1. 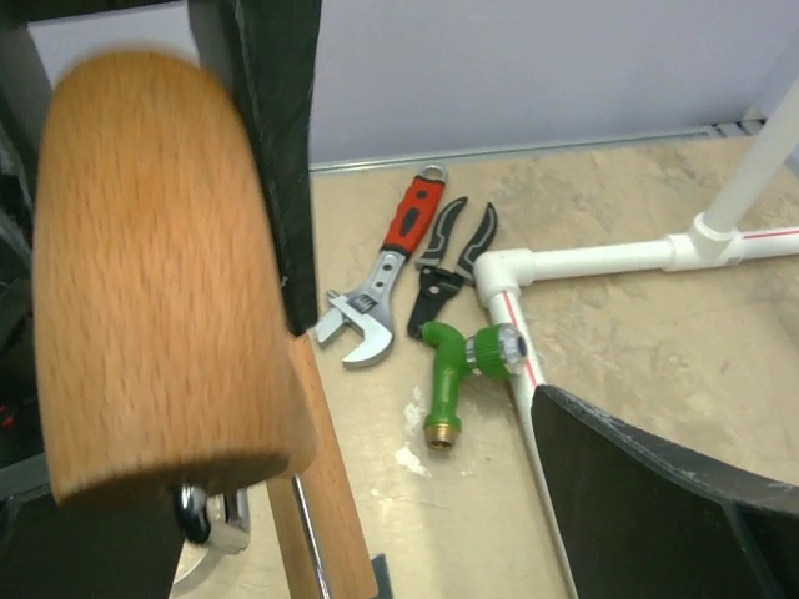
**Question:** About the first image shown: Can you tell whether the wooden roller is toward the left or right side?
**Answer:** Left

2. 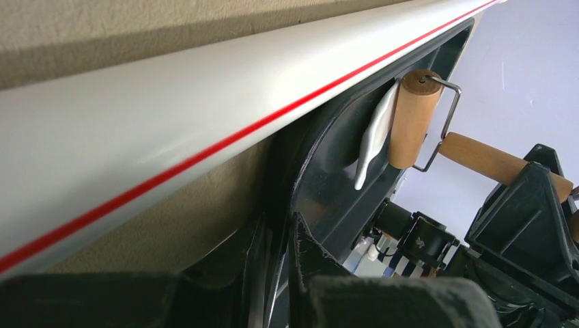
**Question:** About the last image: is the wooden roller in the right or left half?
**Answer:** Right

